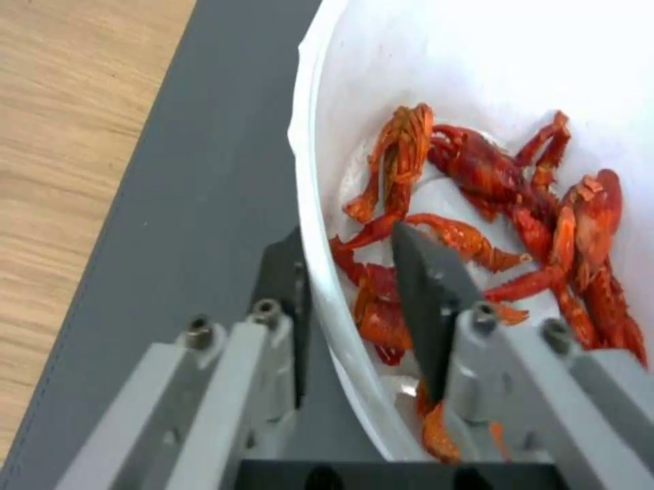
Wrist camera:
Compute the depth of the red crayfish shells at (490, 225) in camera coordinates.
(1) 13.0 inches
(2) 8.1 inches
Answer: 2
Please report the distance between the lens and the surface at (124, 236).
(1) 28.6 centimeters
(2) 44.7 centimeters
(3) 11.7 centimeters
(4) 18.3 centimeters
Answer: 4
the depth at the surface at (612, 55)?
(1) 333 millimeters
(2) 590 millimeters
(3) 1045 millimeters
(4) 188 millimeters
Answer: 4
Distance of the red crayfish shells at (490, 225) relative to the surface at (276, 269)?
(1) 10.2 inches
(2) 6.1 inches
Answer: 2
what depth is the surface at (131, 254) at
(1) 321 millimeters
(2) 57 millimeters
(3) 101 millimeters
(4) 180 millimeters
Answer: 4
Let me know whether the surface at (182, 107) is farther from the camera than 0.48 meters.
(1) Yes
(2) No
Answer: 2
